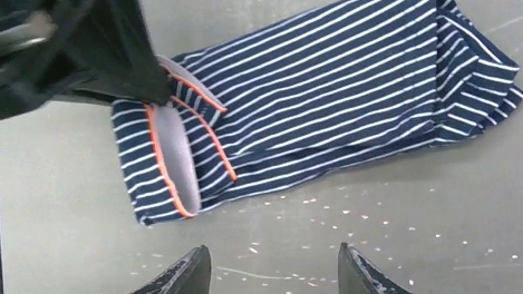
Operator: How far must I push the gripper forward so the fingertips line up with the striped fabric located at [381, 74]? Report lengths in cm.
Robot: 12.6 cm
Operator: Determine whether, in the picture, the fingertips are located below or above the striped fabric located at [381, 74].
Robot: Below
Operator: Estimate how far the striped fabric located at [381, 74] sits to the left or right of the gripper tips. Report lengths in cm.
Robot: Right: 5.8 cm
